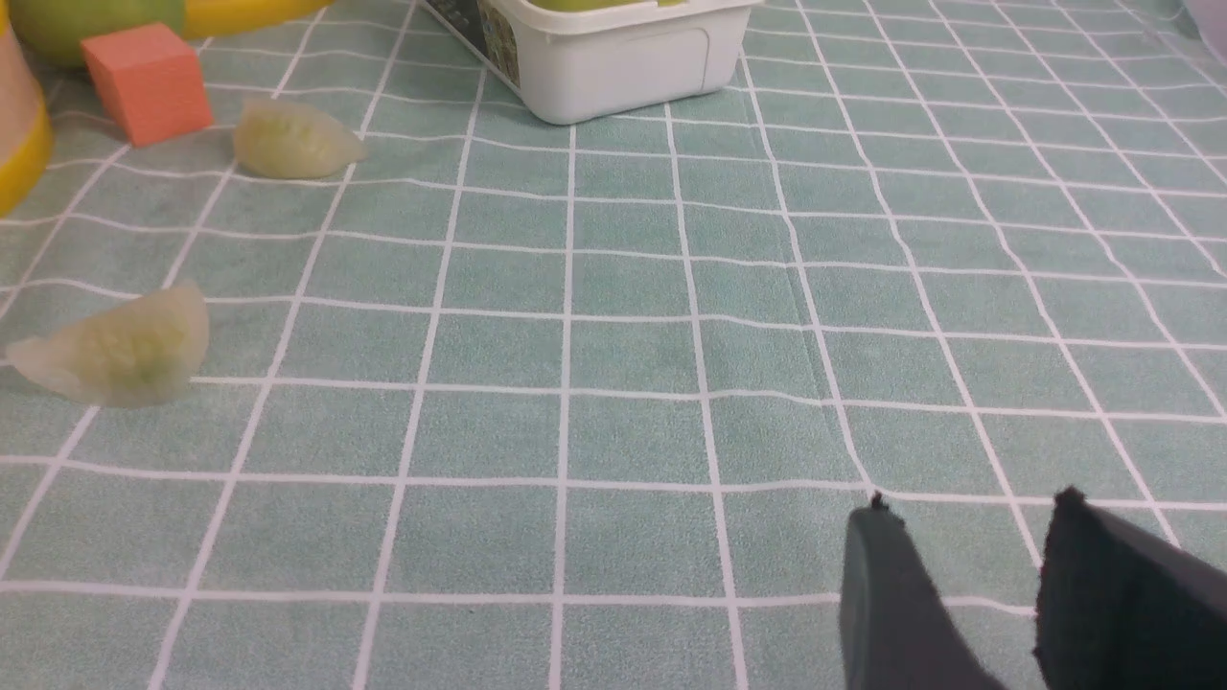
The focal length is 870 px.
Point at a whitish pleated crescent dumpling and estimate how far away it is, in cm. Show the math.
Position in the image: (121, 357)
Opposite edges: (100, 313), (134, 407)
Span in the image = √((134 - 100)² + (407 - 313)²) = 100 px
Real span ≈ 3.1 cm
Distance = focal length · real span / span in the image = 870 · 3.1 / 100 = 27.0 cm
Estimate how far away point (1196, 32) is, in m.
0.585
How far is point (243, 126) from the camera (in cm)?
37.5
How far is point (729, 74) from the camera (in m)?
0.455
